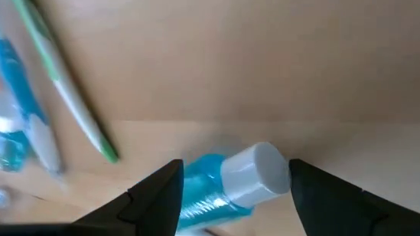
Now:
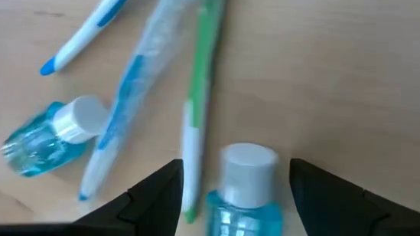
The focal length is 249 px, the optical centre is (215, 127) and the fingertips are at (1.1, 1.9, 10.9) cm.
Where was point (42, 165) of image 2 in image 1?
[21, 157]
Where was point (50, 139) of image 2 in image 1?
[5, 137]
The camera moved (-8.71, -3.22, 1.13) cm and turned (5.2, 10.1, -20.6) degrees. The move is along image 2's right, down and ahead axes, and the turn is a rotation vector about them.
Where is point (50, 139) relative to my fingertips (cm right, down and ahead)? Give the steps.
Match in image 1: (5, 137)
Lens distortion: small
Without the rotation = (5, 137) rotated by (-5.2, -10.1, 20.6) degrees = (-73, 66)
Parallax in x = -73 - 50 = -123 px
Pixels from centre = -73 - 215 = -288 px
Depth = (focal length * move right - pixels from centre * move ahead) / parallax = (249 * (-8.71) - (-288) * 1.13) / (-123) = (-2168.79 - (-325.44)) / (-123) = -1843.35 / (-123) = 15.0 cm
Right of the camera: about -10.1 cm
Down from the camera: about 0.7 cm
Offset = (right, down, depth) - fingertips = (-10.1, 0.7, 15.0) - (1.1, 1.9, 10.9) = (-11.2, -1.2, 4.1) cm
Between the fingers? no
